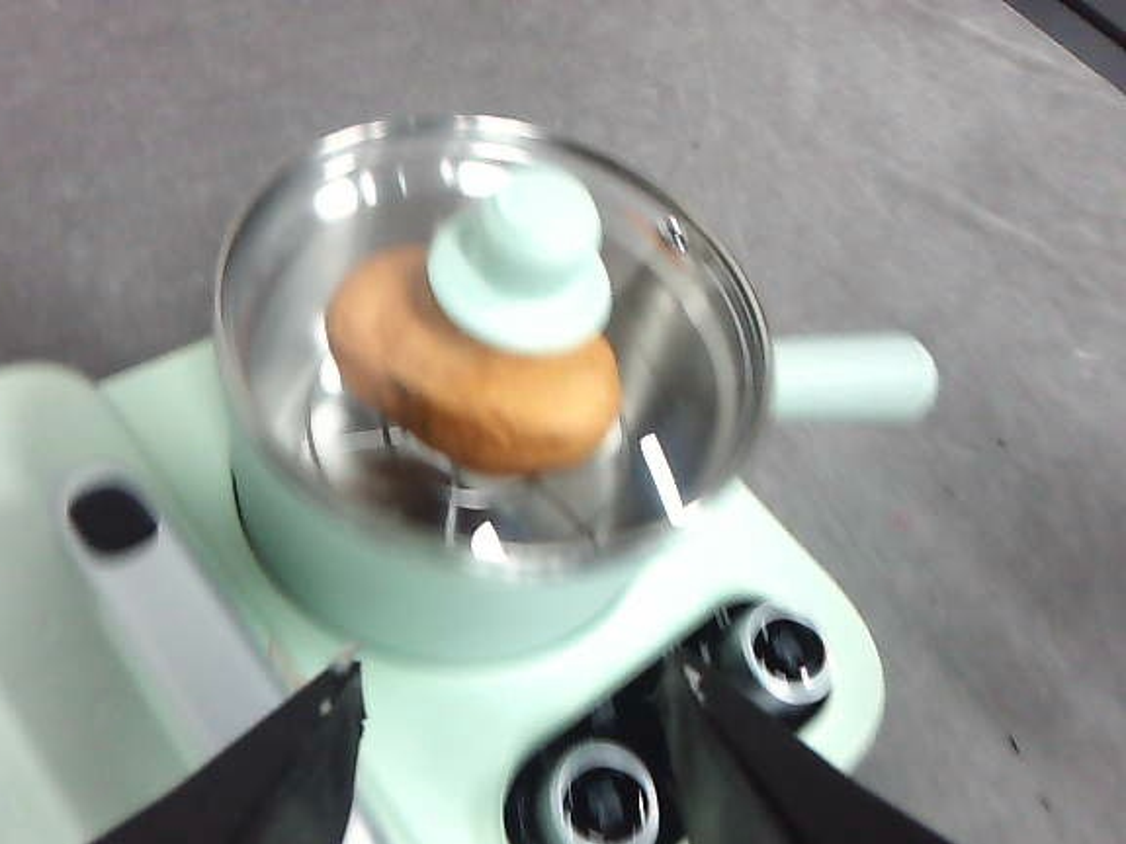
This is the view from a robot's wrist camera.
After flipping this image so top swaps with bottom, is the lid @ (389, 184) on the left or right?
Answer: left
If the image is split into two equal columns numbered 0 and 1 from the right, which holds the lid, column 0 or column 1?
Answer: column 1
